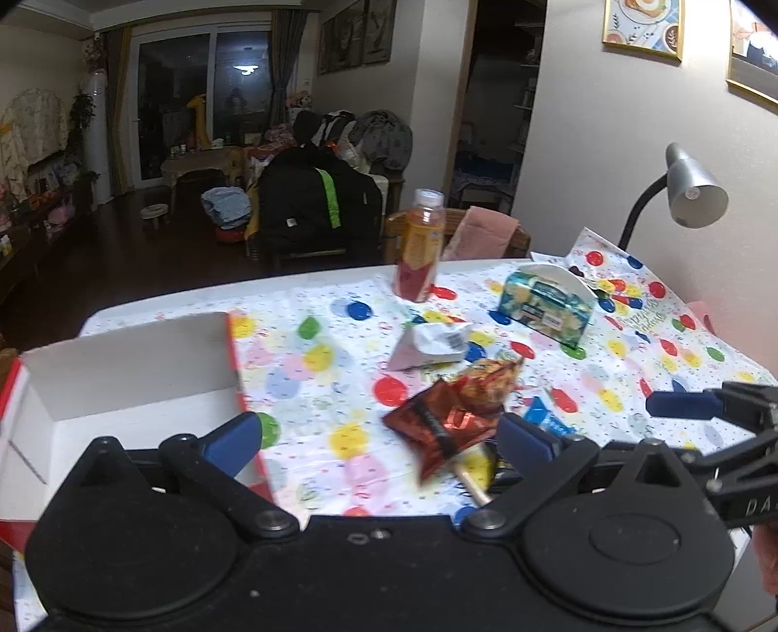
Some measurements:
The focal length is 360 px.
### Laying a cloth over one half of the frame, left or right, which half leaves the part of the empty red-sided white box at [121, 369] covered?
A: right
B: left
B

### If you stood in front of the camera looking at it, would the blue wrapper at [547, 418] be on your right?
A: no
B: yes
A

